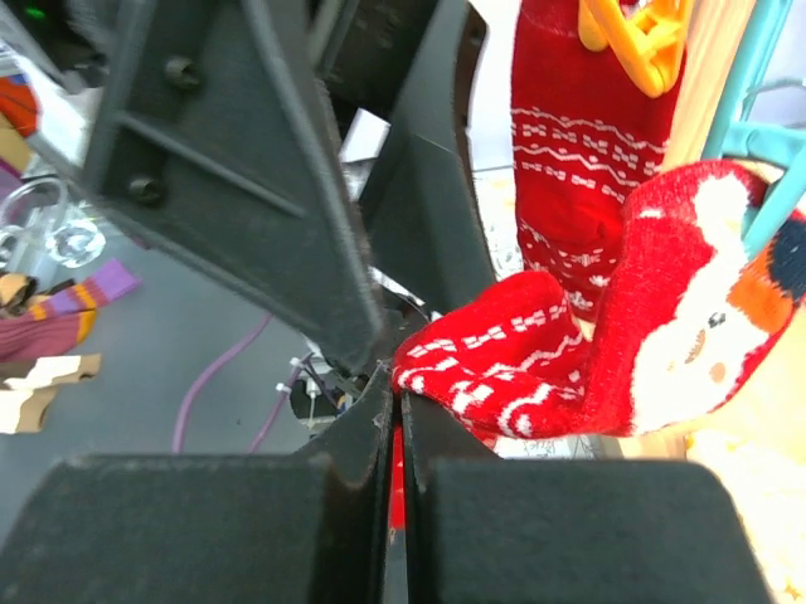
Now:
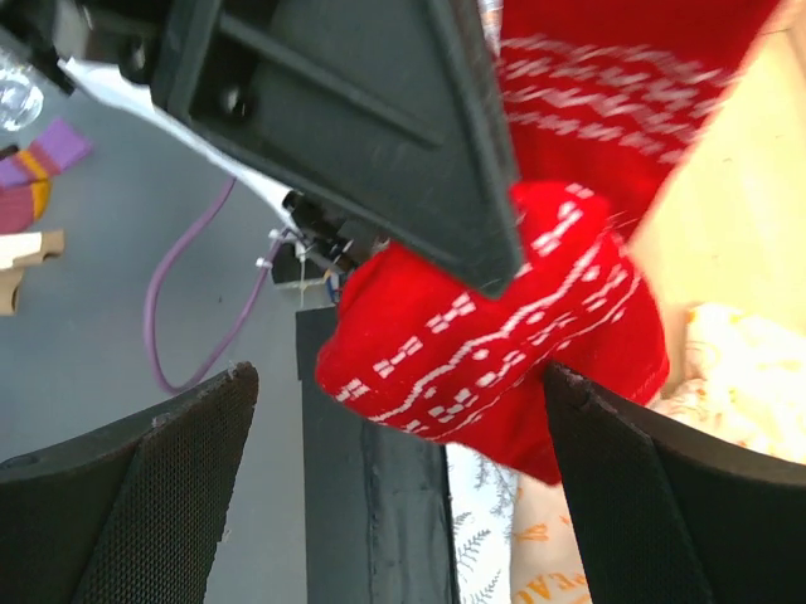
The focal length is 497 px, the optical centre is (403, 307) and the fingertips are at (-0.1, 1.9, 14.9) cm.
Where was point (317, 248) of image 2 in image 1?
[337, 371]
